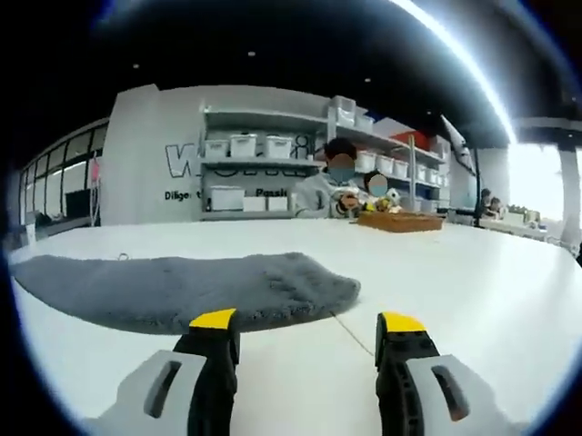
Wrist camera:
Prompt: Which is nearest the camera out of the spot at pixel (222, 253) and the spot at pixel (158, 230)?
Response: the spot at pixel (222, 253)

Prompt: Give the depth of the spot at pixel (278, 153) relative to the camera. Give it in meters.
Response: 1.93 metres

Prompt: How do the spot at pixel (349, 123) and the spot at pixel (428, 143) compare, which is closer to the camera?
Response: the spot at pixel (349, 123)

Prompt: what is distance of the spot at pixel (389, 116) to the camera
Give it in meters.
Response: 3.18 metres

Prompt: Depth of the spot at pixel (440, 232) from the viewer? Give it in meters.
Response: 0.65 metres

